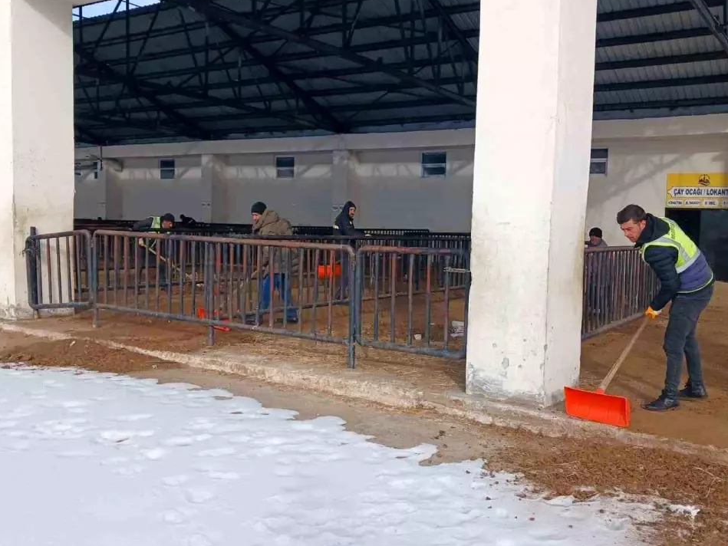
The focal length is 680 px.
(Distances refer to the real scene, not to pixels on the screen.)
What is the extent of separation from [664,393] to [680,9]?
1105 cm

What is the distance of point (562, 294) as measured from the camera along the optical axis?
16.5 feet

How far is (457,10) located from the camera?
15.1 m

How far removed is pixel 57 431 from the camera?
461cm

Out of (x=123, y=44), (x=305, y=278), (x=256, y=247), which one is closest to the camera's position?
(x=256, y=247)

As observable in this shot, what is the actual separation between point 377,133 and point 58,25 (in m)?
13.8

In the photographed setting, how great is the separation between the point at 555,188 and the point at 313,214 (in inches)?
780

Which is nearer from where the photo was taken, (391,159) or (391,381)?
(391,381)

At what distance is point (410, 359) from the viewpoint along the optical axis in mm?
6863

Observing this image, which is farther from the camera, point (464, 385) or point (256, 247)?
point (256, 247)

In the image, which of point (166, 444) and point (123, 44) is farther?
point (123, 44)

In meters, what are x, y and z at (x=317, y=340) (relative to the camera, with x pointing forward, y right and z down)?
(6.80, -0.47, 0.68)

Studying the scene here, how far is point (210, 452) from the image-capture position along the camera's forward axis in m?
4.25

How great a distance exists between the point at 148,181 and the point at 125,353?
23029 millimetres

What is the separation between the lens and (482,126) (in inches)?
201

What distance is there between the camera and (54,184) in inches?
364

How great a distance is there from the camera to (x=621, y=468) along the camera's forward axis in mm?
4014

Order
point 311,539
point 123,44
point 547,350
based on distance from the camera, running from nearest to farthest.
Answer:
point 311,539, point 547,350, point 123,44

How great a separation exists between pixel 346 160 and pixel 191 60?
570 centimetres

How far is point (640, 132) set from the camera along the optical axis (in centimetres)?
1738

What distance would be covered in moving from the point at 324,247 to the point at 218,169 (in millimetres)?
20584

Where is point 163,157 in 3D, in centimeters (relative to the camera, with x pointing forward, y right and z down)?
(2756, -799, -461)

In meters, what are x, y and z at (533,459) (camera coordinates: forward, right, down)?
(4.20, 1.07, 1.18)
